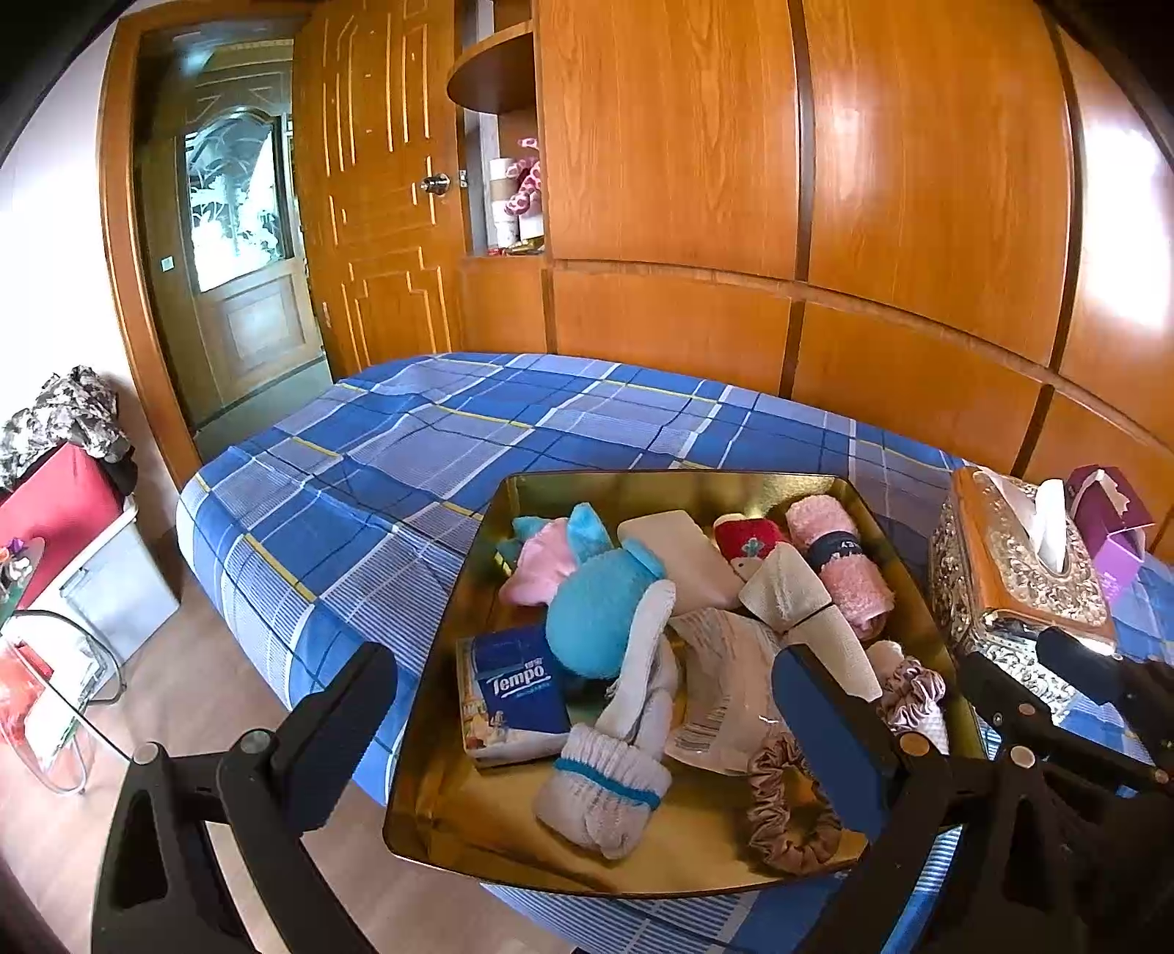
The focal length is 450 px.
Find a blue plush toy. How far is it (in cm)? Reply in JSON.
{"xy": [599, 610], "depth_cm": 21.5}
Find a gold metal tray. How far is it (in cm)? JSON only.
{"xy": [456, 808], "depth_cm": 19.0}
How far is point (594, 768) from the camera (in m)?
0.168
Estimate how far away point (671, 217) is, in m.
0.514
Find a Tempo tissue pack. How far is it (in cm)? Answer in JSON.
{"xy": [518, 687], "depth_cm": 21.5}
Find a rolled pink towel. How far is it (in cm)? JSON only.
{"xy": [844, 566], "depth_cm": 26.2}
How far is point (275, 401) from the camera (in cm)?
263.0
